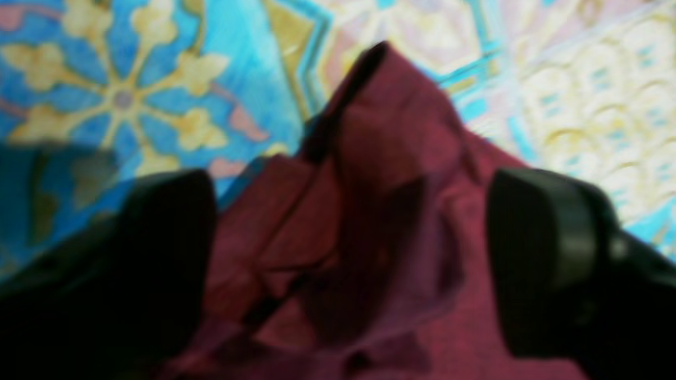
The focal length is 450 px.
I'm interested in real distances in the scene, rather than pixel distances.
Point x=334, y=177 and point x=115, y=102 sit about 6.7 cm from each other.
Seen from the camera, the t-shirt at x=374, y=196 lies at a depth of 12.7 cm.
Looking at point x=483, y=129 and point x=115, y=102, the one further back is point x=483, y=129.
Comparing how far point x=524, y=258 and point x=286, y=341 are from the camera, the farther is point x=286, y=341.
Relative to the camera, point x=334, y=177 sits at a depth of 13.4 cm.
The z-distance from the camera to point x=98, y=101 is 13.4 cm.
The z-distance from the camera to point x=219, y=349 is 13.6 cm.
